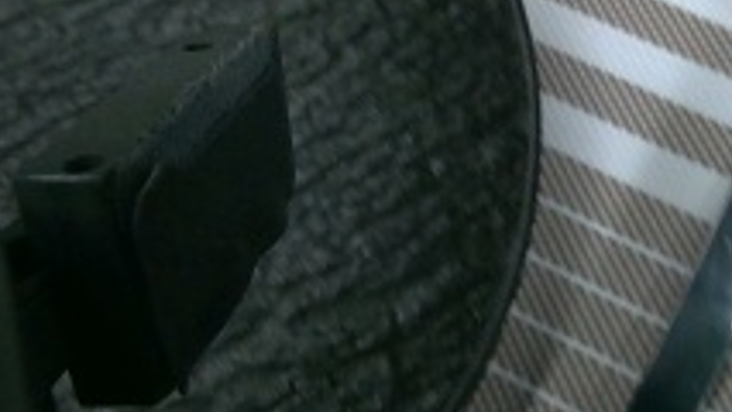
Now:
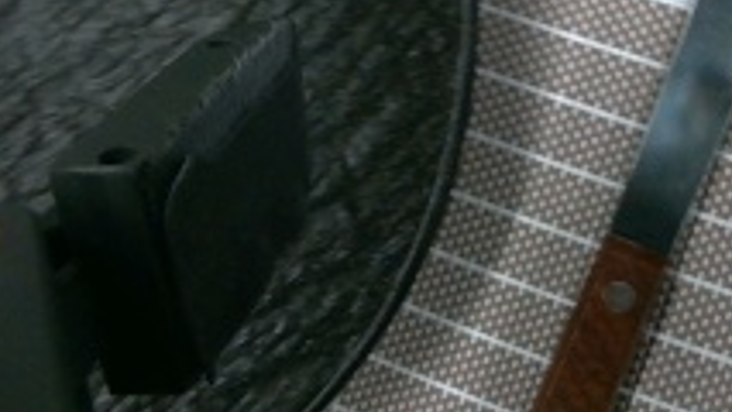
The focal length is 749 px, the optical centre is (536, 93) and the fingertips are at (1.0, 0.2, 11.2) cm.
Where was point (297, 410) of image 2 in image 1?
out of view
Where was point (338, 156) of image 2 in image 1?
[389, 310]
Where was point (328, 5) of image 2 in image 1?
[402, 175]
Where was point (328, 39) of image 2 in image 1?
[396, 205]
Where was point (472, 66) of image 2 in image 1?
[526, 247]
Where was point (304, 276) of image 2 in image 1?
out of view
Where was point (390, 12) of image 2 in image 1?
[457, 189]
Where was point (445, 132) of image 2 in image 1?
[493, 303]
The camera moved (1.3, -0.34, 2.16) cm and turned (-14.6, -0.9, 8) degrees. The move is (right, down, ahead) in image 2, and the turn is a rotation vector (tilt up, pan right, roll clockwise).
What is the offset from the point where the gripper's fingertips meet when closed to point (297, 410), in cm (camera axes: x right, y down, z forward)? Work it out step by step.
In image 1: out of view, so can't triangulate
Estimated depth ≈ 13.5 cm
Right of the camera = (x - centre x) × depth / focal length = (297 - 536) × 13.5 / 749 = -4.3 cm
Down from the camera = (y - centre y) × depth / focal length = (410 - 93) × 13.5 / 749 = 5.7 cm
From the fingertips = (right, down, depth) - fingertips = (-4.3, 5.7, 13.5) - (1.0, 0.2, 11.2) = (-5.3, 5.5, 2.3) cm
Would closing now pinch that exact spot? no
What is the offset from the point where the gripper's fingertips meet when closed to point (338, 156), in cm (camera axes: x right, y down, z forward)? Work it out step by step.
In image 1: (389, 310)
Lens distortion: small
With the camera's turn undone = (389, 310) rotated by (14.6, 0.9, -8) degrees = (424, 130)
Shift in x = 424 - 338 = 86 px
Pixels from centre = 424 - 536 = -112 px
Depth = (focal length × move right - pixels from centre × move ahead) / shift = (749 × 1.3 - (-112) × 2.16) / 86 = (973.7 - (-241.92)) / 86 = 1215.62 / 86 = 14.1 cm
Right of the camera = (x - centre x) × depth / focal length = (338 - 536) × 14.1 / 749 = -3.7 cm
Down from the camera = (y - centre y) × depth / focal length = (156 - 93) × 14.1 / 749 = 1.2 cm
From the fingertips = (right, down, depth) - fingertips = (-3.7, 1.2, 14.1) - (1.0, 0.2, 11.2) = (-4.7, 1.0, 2.9) cm
Would closing now pinch that exact spot? no
